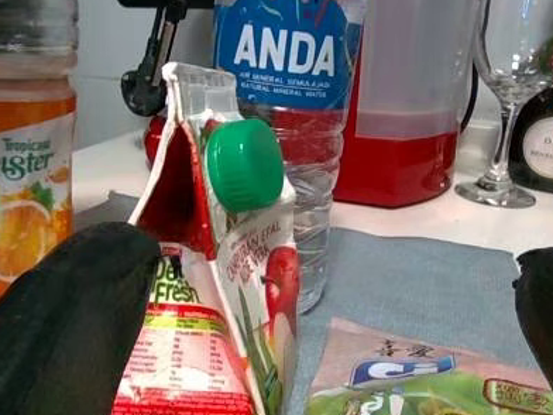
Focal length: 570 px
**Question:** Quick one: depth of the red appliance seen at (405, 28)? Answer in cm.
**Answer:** The camera is 39.2cm from the red appliance seen at (405, 28).

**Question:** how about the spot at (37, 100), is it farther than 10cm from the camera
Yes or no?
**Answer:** yes

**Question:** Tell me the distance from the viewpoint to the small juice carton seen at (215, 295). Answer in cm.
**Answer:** Looks like 16.7cm.

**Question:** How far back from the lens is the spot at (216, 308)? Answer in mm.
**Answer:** Approximately 169mm.

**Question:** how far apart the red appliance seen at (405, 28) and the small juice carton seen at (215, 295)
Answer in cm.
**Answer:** I'd say 29.0cm.

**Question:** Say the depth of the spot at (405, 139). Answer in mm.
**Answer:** 414mm from the camera.

